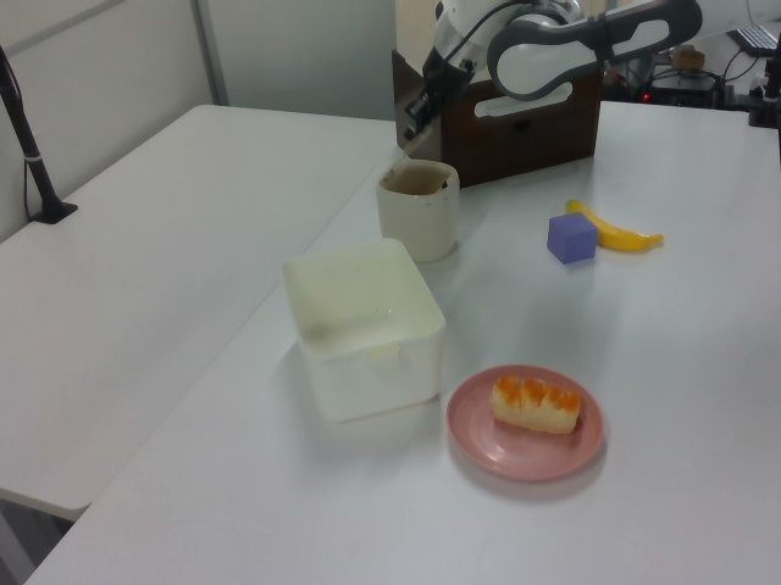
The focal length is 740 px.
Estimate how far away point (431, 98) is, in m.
1.129
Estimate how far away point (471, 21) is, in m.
1.018
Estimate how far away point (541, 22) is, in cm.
94.3
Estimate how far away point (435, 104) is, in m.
1.155
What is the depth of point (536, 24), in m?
0.938
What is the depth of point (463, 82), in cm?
110.6
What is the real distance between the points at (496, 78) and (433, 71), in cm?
15.6
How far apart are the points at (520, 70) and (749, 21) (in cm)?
26.9
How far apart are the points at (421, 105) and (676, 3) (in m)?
0.399
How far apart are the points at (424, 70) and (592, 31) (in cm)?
29.9
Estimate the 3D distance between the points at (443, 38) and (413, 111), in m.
0.121
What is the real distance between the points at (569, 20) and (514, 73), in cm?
11.6
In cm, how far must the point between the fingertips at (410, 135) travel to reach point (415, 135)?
1.7
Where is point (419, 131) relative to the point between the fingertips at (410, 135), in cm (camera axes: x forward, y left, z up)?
-2.5, -1.3, 0.3
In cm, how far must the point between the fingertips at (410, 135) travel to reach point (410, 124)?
3.2
